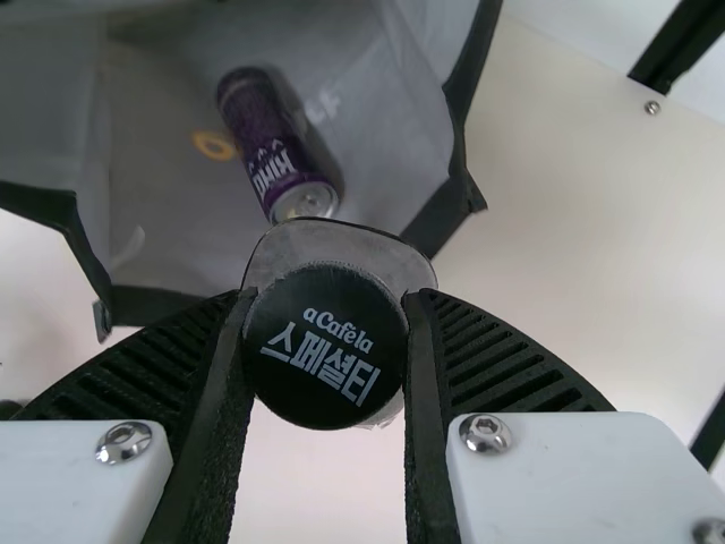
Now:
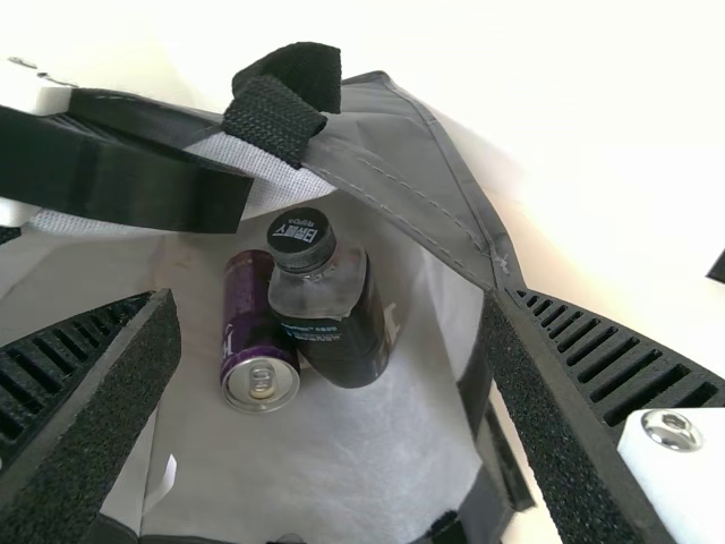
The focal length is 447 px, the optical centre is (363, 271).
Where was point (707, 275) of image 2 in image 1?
[627, 77]
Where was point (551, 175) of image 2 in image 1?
out of view
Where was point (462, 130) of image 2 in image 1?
out of view
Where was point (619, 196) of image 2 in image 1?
out of view
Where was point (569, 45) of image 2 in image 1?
out of view
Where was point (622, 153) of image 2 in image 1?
out of view
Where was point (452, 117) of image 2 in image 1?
out of view
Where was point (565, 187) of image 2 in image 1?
out of view
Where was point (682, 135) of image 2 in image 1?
out of view
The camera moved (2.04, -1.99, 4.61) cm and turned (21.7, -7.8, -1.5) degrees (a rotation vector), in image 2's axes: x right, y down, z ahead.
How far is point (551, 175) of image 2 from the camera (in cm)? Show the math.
Match in image 1: out of view, so can't triangulate
Depth by eye ≈ 41.3 cm
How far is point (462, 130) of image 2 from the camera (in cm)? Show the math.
Match in image 1: out of view, so can't triangulate
Depth by eye ≈ 44.7 cm
